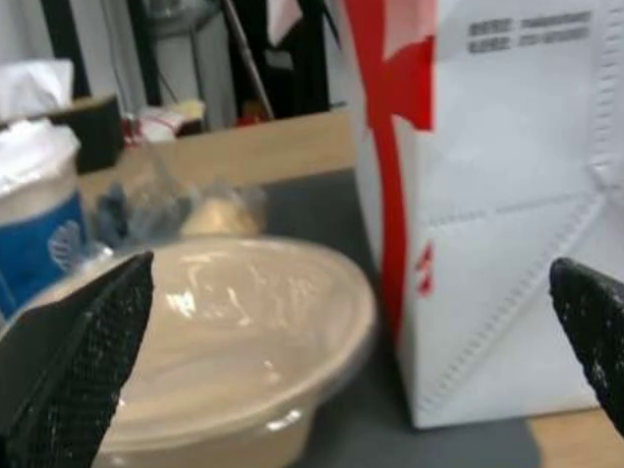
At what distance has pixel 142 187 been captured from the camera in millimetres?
614

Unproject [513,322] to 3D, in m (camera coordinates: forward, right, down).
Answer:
(0.247, 0.104, 0.035)

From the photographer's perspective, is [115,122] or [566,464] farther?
[115,122]

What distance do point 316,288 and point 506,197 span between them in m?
0.13

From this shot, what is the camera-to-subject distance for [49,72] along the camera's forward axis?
2.473 ft

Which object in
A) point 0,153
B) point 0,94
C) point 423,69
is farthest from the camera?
point 0,94

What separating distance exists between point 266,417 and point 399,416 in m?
0.10

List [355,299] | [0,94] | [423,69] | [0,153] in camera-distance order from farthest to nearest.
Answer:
[0,94] > [0,153] > [355,299] > [423,69]

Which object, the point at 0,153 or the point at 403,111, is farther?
the point at 0,153

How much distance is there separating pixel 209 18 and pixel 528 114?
2158mm

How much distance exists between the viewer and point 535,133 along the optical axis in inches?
8.60

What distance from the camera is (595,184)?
22.7 cm

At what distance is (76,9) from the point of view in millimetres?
1032

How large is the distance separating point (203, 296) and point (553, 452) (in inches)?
9.02

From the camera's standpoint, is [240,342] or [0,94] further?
[0,94]

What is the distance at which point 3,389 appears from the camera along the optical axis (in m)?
0.08

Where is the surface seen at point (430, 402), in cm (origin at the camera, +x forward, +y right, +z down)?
(26.1, 6.5, 7.0)

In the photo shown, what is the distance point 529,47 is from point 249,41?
2.68 meters

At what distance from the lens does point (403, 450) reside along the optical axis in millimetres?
263

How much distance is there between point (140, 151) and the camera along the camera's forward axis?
80.4cm

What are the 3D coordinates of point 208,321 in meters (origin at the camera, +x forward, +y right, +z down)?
(0.334, -0.073, 0.046)

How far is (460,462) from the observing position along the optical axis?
0.25 metres

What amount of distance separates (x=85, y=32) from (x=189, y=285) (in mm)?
928
